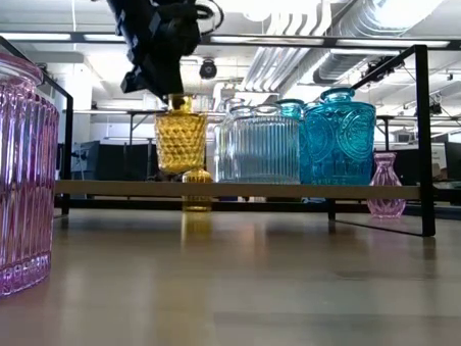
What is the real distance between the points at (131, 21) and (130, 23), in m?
0.003
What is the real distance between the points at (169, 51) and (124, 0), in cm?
9.8
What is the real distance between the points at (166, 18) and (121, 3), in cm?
11.3
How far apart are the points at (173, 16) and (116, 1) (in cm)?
12.3
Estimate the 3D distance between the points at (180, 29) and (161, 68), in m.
0.076
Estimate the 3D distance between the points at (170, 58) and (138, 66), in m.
0.055
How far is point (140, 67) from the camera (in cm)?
47.7
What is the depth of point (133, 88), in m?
0.543
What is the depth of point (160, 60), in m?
0.451
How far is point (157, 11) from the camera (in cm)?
38.0
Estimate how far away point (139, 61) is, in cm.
47.6
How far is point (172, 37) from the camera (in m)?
0.446
